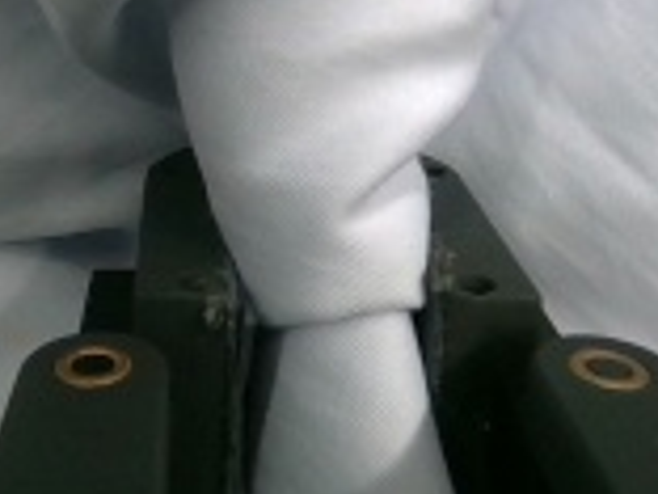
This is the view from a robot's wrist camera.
Of the point at x=381, y=31 and the point at x=643, y=323, the one with the larger depth is the point at x=643, y=323.
The scene depth at the point at x=35, y=133 is 10 centimeters.
Relative to the camera, the garment at x=314, y=183 sits at a depth of 8 centimeters.
The point at x=191, y=432 lies at roughly 8 centimeters from the camera.
